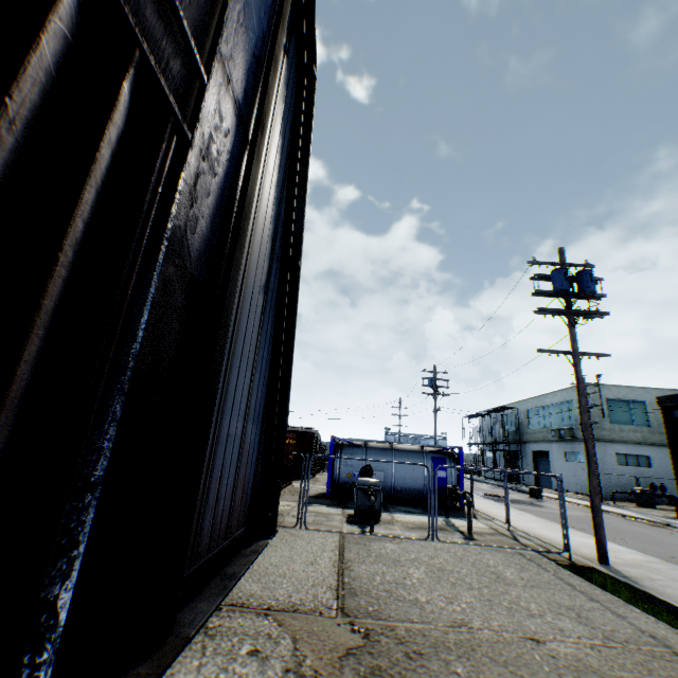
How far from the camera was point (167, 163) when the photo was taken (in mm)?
2850

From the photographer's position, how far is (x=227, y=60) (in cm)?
407

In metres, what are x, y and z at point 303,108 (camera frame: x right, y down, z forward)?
(-0.90, -5.83, 8.57)

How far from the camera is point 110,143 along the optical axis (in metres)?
2.13

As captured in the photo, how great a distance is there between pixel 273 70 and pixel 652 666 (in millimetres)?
9142

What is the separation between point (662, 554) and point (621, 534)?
353cm

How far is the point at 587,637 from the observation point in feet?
13.4

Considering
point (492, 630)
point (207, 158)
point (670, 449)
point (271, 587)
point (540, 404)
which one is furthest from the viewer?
point (540, 404)

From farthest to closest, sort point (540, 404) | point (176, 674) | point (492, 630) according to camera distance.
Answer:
point (540, 404)
point (492, 630)
point (176, 674)

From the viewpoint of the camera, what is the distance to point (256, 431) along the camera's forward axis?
22.1 feet

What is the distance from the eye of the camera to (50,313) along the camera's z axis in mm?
1798

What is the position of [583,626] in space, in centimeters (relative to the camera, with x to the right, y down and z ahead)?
(313, 369, 434)

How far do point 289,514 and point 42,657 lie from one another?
11.5 meters

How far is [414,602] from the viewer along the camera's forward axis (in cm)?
465

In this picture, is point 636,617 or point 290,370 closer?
point 636,617

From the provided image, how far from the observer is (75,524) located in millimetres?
2039

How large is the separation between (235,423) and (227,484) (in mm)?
920

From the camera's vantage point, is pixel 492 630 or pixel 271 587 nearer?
pixel 492 630

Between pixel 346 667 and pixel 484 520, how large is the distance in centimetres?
1358

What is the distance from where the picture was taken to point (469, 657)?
3.46 m

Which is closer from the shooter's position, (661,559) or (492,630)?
(492,630)

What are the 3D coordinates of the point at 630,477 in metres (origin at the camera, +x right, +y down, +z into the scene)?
(25.17, 11.92, 29.23)

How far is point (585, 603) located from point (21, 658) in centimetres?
672
